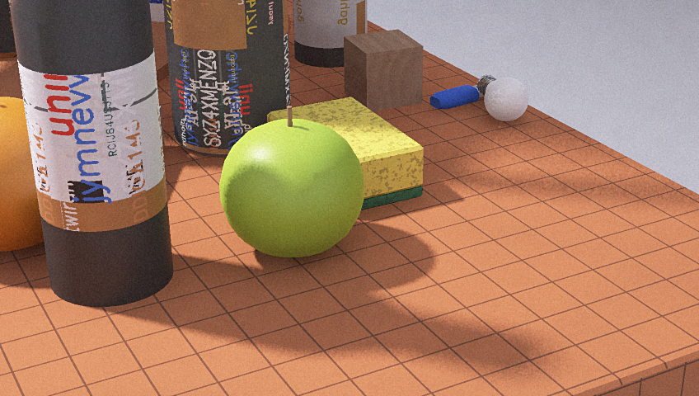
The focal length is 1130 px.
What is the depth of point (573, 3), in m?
3.808
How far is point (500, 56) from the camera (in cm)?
331.8
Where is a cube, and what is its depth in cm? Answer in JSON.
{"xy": [383, 69], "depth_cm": 74.4}
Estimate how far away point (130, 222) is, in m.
0.517
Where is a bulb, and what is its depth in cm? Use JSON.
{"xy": [504, 96], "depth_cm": 71.8}
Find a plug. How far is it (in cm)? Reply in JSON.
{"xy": [455, 96], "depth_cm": 75.3}
